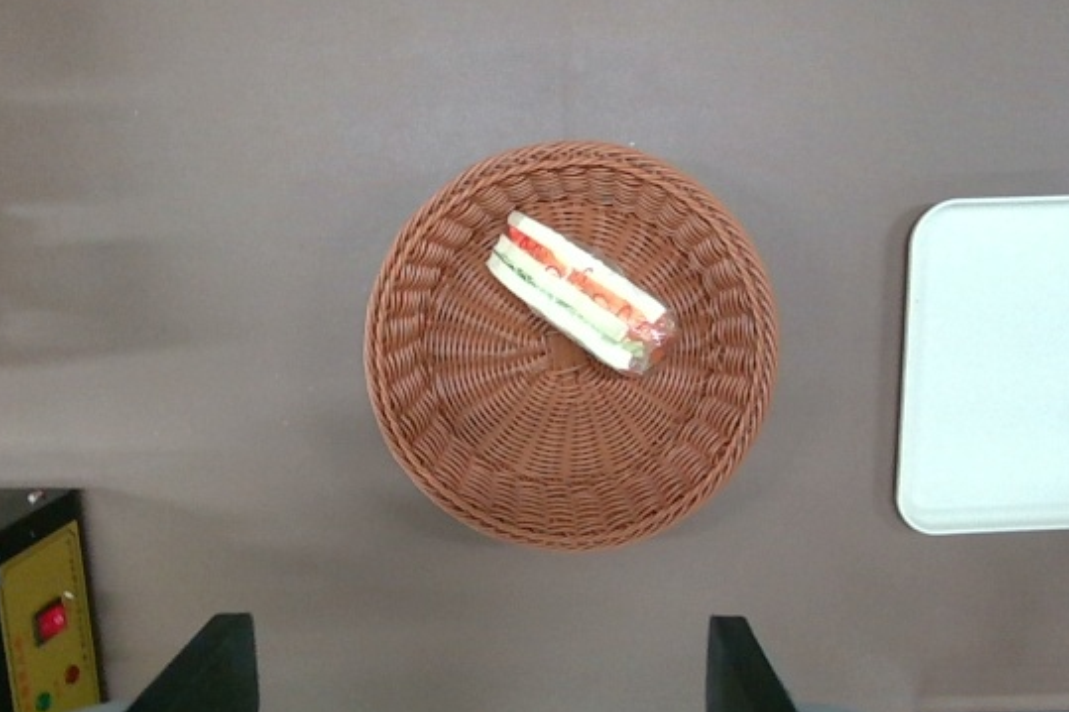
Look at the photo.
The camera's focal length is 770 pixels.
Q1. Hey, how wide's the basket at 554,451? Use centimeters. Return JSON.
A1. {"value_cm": 29.3}

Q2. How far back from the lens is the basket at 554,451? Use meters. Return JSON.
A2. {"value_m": 0.607}

